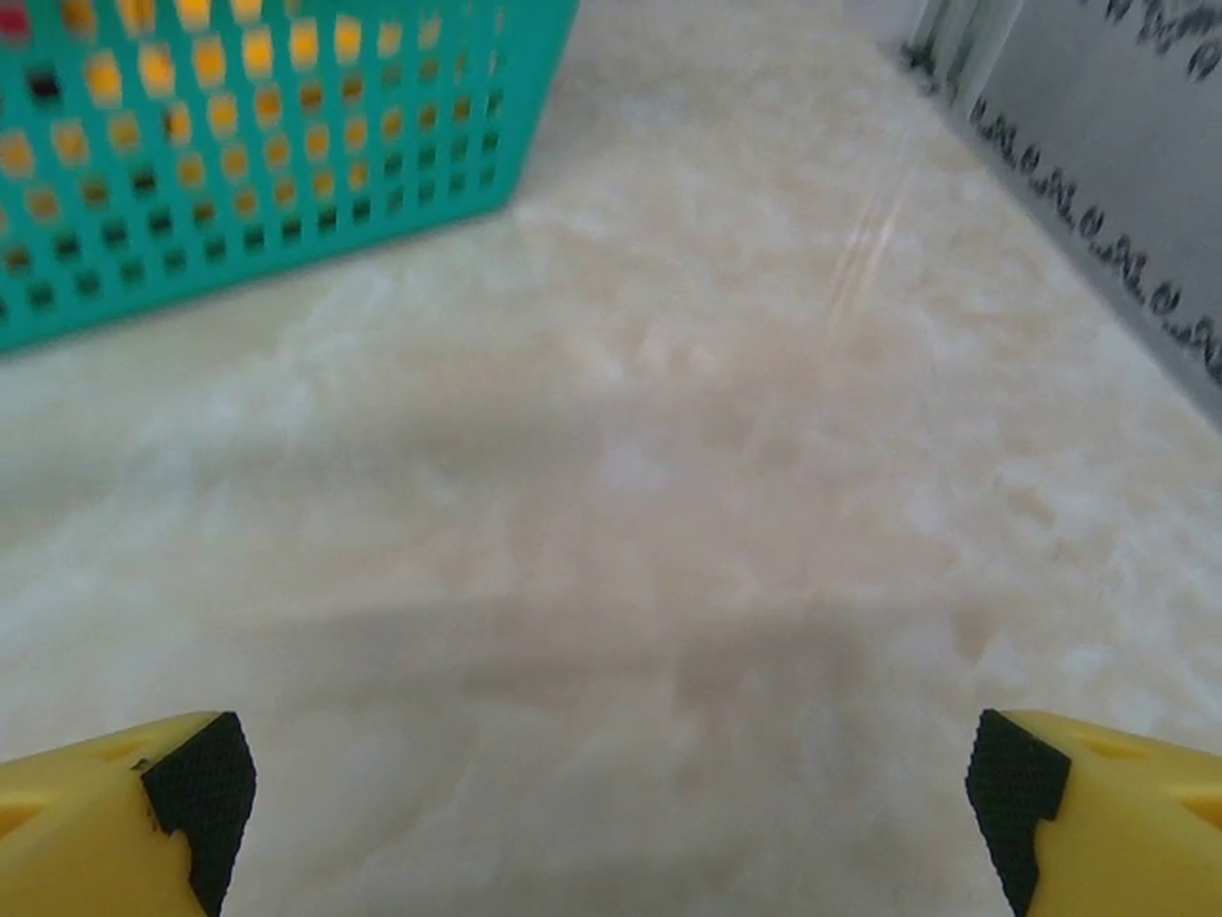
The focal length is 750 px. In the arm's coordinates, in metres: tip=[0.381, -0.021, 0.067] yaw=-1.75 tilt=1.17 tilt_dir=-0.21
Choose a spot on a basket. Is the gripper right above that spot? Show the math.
Basket: pixel (197, 144)
Going straight down, the gripper lands at: (590, 867)
Gap right in the image ~ -0.102 m
Gap up in the image ~ 0.143 m
Image right, in the arm's axes = (cos(yaw), sin(yaw)) = (cos(-1.75), sin(-1.75)) = (-0.178, -0.984)
Image up, in the arm's axes = (-sin(yaw), cos(yaw)) = (0.984, -0.178)
Move = gap right * image right + gap up * image up = -0.102 * (-0.178, -0.984) + 0.143 * (0.984, -0.178) = (0.159, 0.075) m
New position = tip + move = (0.381, -0.021) + (0.159, 0.075) = (0.540, 0.054) m
Distance to move = sqrt(0.159**2 + 0.075**2) = 0.176 m
Lined up (within 0.02 m)? 0.176 >= 0.02, so no
